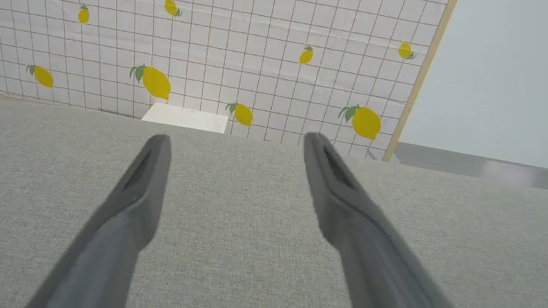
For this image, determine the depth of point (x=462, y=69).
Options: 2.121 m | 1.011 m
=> 1.011 m
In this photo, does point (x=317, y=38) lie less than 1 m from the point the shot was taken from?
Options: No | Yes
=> Yes
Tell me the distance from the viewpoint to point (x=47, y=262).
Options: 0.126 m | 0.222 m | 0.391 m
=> 0.222 m
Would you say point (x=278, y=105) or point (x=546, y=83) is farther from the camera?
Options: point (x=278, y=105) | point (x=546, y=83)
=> point (x=546, y=83)
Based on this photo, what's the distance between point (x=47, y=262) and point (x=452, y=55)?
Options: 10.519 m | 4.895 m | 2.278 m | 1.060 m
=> 1.060 m
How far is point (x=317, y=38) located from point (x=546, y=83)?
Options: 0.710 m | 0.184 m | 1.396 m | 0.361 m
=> 0.710 m
